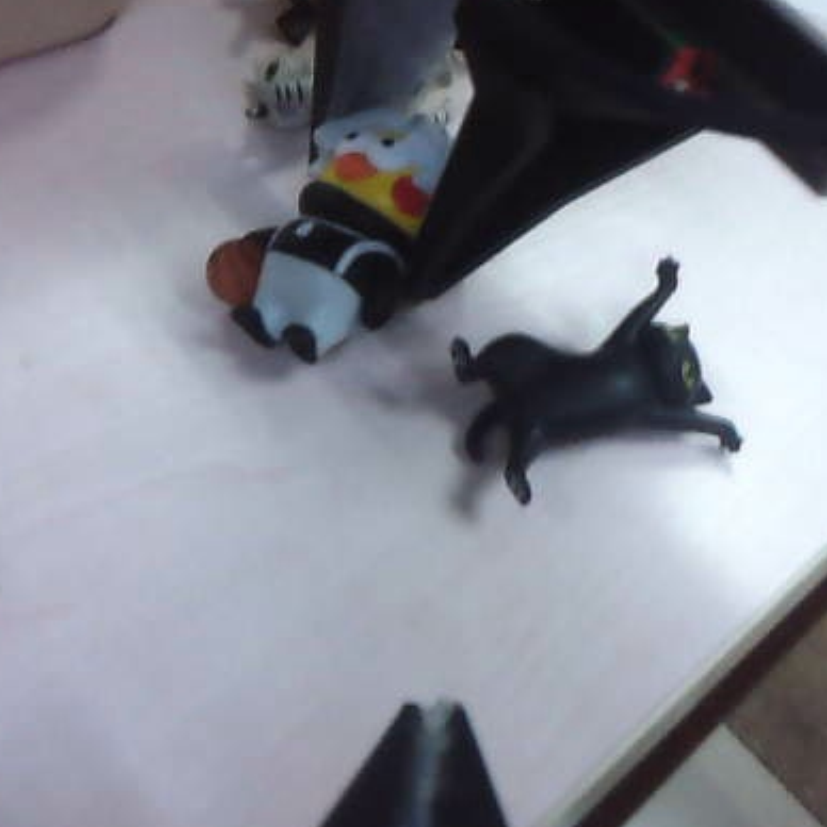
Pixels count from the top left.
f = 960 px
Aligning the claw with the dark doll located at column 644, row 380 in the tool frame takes 3 cm right and 2 cm down.
